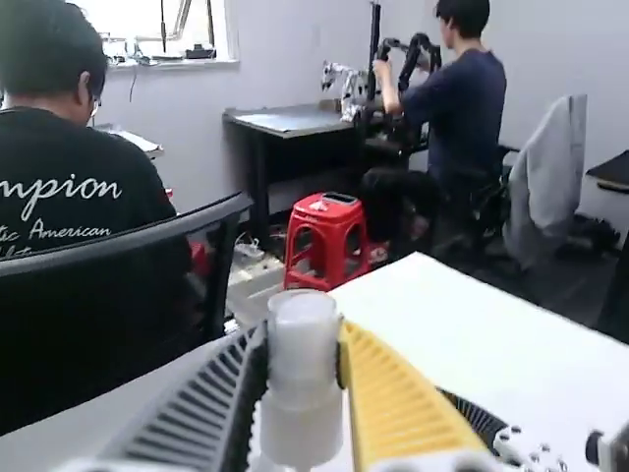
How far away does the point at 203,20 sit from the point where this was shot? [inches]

Approximately 86.6 inches.

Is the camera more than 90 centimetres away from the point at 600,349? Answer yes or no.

No.

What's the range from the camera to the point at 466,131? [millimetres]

Approximately 1695 millimetres.

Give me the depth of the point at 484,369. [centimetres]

Approximately 56.4 centimetres.

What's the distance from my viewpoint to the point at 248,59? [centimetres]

Approximately 229.9 centimetres.

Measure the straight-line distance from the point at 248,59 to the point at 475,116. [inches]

Approximately 48.5 inches.

